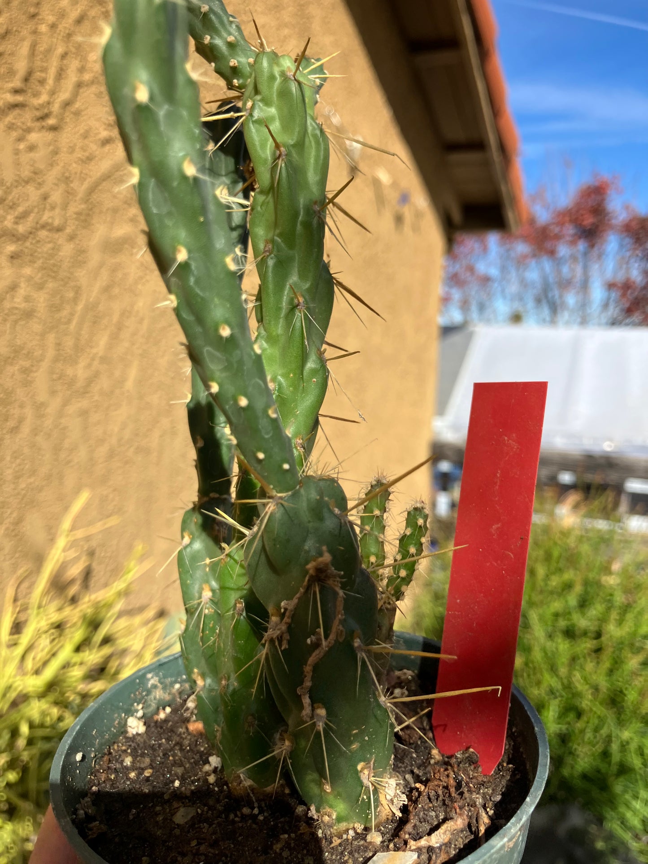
From the image, the width of the red plant tag in pot is estimated at 19 mm.
The straight-line distance between the red plant tag in pot at (487,568) and the green cactus stem at (291,237) is 98 mm.
Of the green cactus stem at (291,237) and the red plant tag in pot, the more distant from the viewpoint is the red plant tag in pot.
Based on the photo, the length of the green cactus stem at (291,237) is estimated at 94 mm.
